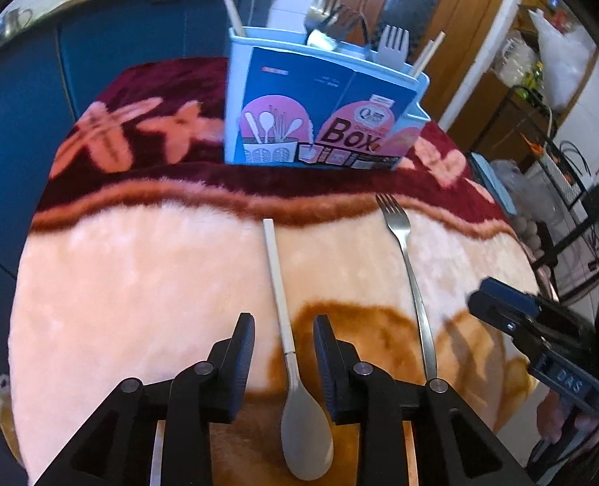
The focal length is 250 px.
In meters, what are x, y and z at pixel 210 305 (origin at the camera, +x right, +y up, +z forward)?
(-0.052, -0.036, 0.137)

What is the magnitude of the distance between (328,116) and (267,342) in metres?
0.16

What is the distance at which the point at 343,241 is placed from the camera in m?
0.18

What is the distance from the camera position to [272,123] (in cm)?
17.0

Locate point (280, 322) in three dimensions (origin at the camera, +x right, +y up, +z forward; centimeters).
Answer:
(-1.1, -4.6, 14.0)

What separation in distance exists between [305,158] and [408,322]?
15.4 cm

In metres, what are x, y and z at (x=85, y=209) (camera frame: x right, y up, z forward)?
(-0.170, 0.030, 0.145)

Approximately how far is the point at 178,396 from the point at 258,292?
93 mm

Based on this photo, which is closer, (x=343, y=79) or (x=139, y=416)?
(x=139, y=416)

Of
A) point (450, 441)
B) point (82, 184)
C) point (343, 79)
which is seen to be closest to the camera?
point (450, 441)

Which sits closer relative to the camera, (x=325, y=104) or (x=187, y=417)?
(x=187, y=417)

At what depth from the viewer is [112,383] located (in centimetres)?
9.6

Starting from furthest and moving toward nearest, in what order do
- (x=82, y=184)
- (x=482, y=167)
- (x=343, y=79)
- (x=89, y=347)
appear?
(x=482, y=167)
(x=82, y=184)
(x=343, y=79)
(x=89, y=347)

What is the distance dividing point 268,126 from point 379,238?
121mm

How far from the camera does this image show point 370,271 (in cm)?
17.5

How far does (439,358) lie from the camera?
0.490ft

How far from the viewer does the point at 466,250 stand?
217mm

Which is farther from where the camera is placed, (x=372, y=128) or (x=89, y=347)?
(x=372, y=128)

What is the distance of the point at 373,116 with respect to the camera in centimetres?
17.2

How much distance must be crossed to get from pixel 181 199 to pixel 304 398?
0.513 feet

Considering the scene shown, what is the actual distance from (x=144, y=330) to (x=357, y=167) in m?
0.22

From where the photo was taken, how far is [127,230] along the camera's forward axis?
147 millimetres

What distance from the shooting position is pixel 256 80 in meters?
0.14
